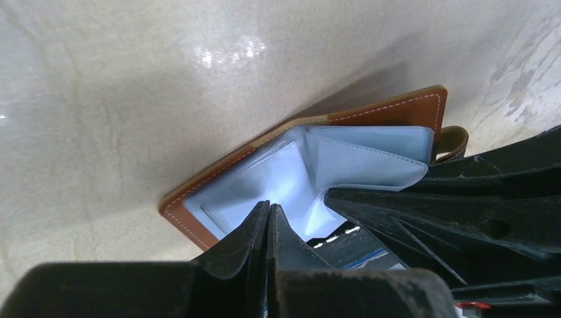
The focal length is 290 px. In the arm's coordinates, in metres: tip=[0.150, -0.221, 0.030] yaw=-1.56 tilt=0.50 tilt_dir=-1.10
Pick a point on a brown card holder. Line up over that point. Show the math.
Brown card holder: at (415, 108)
Spot straight below the gripper: (258, 190)
Gap right in the image ≈ 0.077 m
Gap up in the image ≈ 0.044 m
Image right, in the arm's axes = (cos(yaw), sin(yaw)) = (cos(-1.56), sin(-1.56)) = (0.011, -1.000)
Image up, in the arm's axes = (-sin(yaw), cos(yaw)) = (1.000, 0.011)
Move = gap right × image right + gap up × image up = 0.077 × (0.011, -1.000) + 0.044 × (1.000, 0.011) = (0.045, -0.077) m
Target = tip + move = (0.150, -0.221) + (0.045, -0.077) = (0.195, -0.298) m
Length of the move = √(0.045² + (-0.077)²) = 0.089 m
Lined up before the move (within 0.02 m)? 0.089 ≥ 0.02, so no
